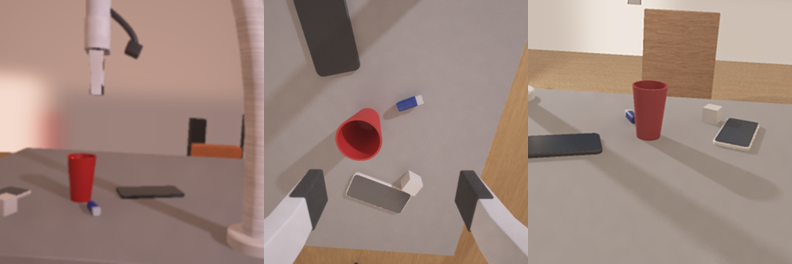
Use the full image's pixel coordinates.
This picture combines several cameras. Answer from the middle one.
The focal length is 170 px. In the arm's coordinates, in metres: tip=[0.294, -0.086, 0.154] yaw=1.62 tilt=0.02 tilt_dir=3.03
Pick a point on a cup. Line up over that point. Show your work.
Cup: pixel (360, 135)
Where the gripper would land: (391, 103)
Gap right in the picture ≈ -0.056 m
Gap up in the picture ≈ -0.053 m
Picture right, in the arm's axes = (cos(yaw), sin(yaw)) = (cos(1.62), sin(1.62)) = (-0.049, 0.999)
Picture up, in the arm's axes = (-sin(yaw), cos(yaw)) = (-0.999, -0.049)
Move = gap right * picture right + gap up * picture up = -0.056 * (-0.049, 0.999) + (-0.053) * (-0.999, -0.049) = (0.056, -0.053) m
Goal = tip + move = (0.294, -0.086) + (0.056, -0.053) = (0.350, -0.139) m
Distance to move = sqrt(0.056^2 + (-0.053)^2) = 0.077 m
Lined up before the move (within 0.02 m)? 0.077 >= 0.02, so no
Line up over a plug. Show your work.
Plug: pixel (409, 103)
Where the gripper would land: (391, 103)
Gap right in the picture ≈ 0.033 m
Gap up in the picture ≈ 0.004 m
Picture right, in the arm's axes = (cos(yaw), sin(yaw)) = (cos(1.62), sin(1.62)) = (-0.049, 0.999)
Picture up, in the arm's axes = (-sin(yaw), cos(yaw)) = (-0.999, -0.049)
Move = gap right * picture right + gap up * picture up = 0.033 * (-0.049, 0.999) + 0.004 * (-0.999, -0.049) = (-0.006, 0.033) m
Goal = tip + move = (0.294, -0.086) + (-0.006, 0.033) = (0.288, -0.053) m
Distance to move = sqrt((-0.006)^2 + 0.033^2) = 0.034 m
Lined up before the move (within 0.02 m)? 0.034 >= 0.02, so no
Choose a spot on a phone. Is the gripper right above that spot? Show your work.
Phone: pixel (328, 36)
Where the gripper would land: (391, 103)
Gap right in the picture ≈ -0.102 m
Gap up in the picture ≈ 0.109 m
Picture right, in the arm's axes = (cos(yaw), sin(yaw)) = (cos(1.62), sin(1.62)) = (-0.049, 0.999)
Picture up, in the arm's axes = (-sin(yaw), cos(yaw)) = (-0.999, -0.049)
Move = gap right * picture right + gap up * picture up = -0.102 * (-0.049, 0.999) + 0.109 * (-0.999, -0.049) = (-0.104, -0.107) m
Goal = tip + move = (0.294, -0.086) + (-0.104, -0.107) = (0.190, -0.193) m
Distance to move = sqrt((-0.104)^2 + (-0.107)^2) = 0.149 m
Lined up (within 0.02 m)? 0.149 >= 0.02, so no
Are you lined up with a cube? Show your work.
Cube: pixel (411, 183)
Where the gripper would land: (391, 103)
Gap right in the picture ≈ 0.042 m
Gap up in the picture ≈ -0.157 m
Picture right, in the arm's axes = (cos(yaw), sin(yaw)) = (cos(1.62), sin(1.62)) = (-0.049, 0.999)
Picture up, in the arm's axes = (-sin(yaw), cos(yaw)) = (-0.999, -0.049)
Move = gap right * picture right + gap up * picture up = 0.042 * (-0.049, 0.999) + (-0.157) * (-0.999, -0.049) = (0.155, 0.050) m
Goal = tip + move = (0.294, -0.086) + (0.155, 0.050) = (0.449, -0.036) m
Distance to move = sqrt(0.155^2 + 0.050^2) = 0.163 m
Lined up (within 0.02 m)? 0.163 >= 0.02, so no
